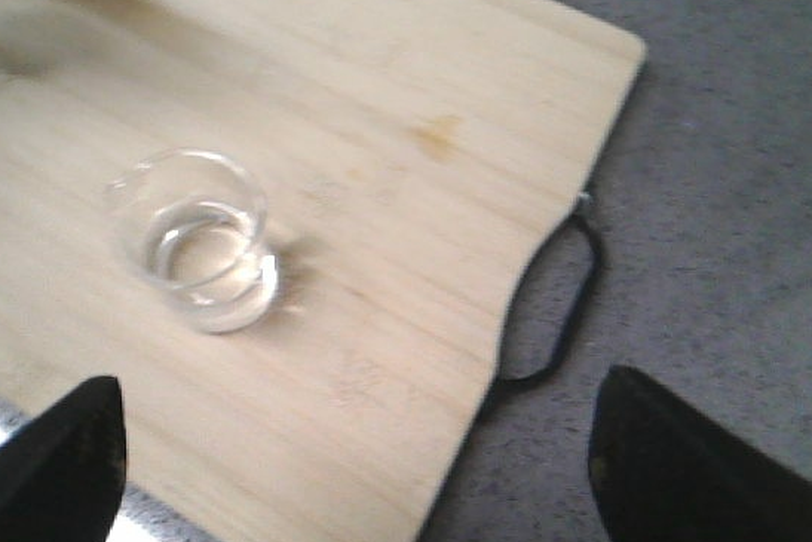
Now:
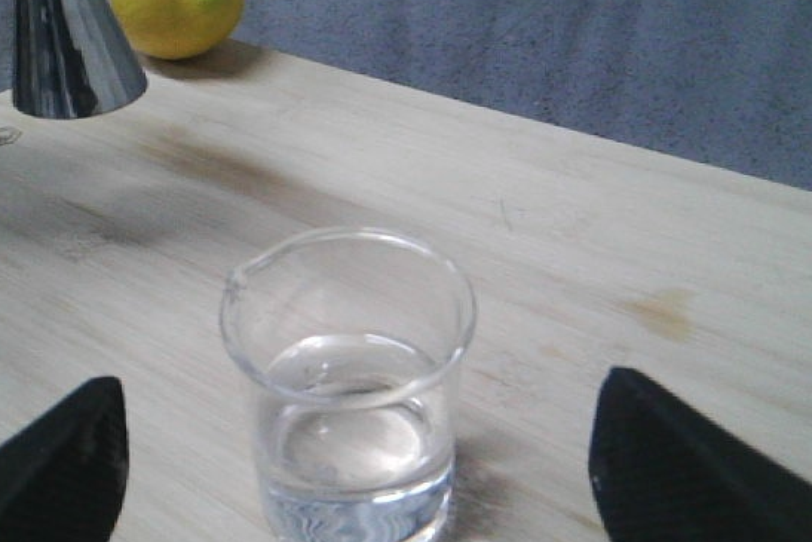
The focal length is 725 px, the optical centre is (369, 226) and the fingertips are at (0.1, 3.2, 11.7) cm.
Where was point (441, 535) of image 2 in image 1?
[270, 305]
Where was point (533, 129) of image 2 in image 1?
out of view
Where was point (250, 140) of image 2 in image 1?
out of view
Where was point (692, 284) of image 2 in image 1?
[463, 111]
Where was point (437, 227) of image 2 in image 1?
[279, 57]
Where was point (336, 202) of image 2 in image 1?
[194, 30]
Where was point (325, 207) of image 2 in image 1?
[185, 35]
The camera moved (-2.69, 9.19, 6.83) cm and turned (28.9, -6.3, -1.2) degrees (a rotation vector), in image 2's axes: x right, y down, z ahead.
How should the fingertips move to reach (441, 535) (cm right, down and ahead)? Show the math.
Same point in image 1: (270, 305)
Lens distortion: small
Corrected for the turn = (270, 305) rotated by (-28.9, 6.3, 1.2) degrees = (333, 731)
Shift in y = 731 − 535 = 196 px
Pixels from centre = 731 − 226 = 505 px
Depth = (focal length × move down − pixels from centre × move ahead) ÷ shift = (725 × 9.19 − 505 × 6.83) ÷ 196 = (6662.75 − 3449.15) ÷ 196 = 3213.6 ÷ 196 = 16.4 cm
Right of the camera = (x − centre x) × depth ÷ focal length = (441 − 369) × 16.4 ÷ 725 = 1.6 cm
Down from the camera = (y − centre y) × depth ÷ focal length = (535 − 226) × 16.4 ÷ 725 = 7.0 cm
From the fingertips = (right, down, depth) − fingertips = (1.6, 7.0, 16.4) − (0.1, 3.2, 11.7) = (1.5, 3.8, 4.7) cm
Would the fingertips close on that exact spot? no
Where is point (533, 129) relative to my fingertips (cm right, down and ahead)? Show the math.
Same point in image 1: out of view, so can't triangulate
Depth by eye ≈ 31.7 cm
Right of the camera = (x − centre x) × depth ÷ focal length = (533 − 369) × 31.7 ÷ 725 = 7.2 cm
Down from the camera = (y − centre y) × depth ÷ focal length = (129 − 226) × 31.7 ÷ 725 = -4.2 cm
From the fingertips = (right, down, depth) − fingertips = (7.2, -4.2, 31.7) − (0.1, 3.2, 11.7) = (7.1, -7.4, 20.0) cm
Would the fingertips close on that exact spot? no
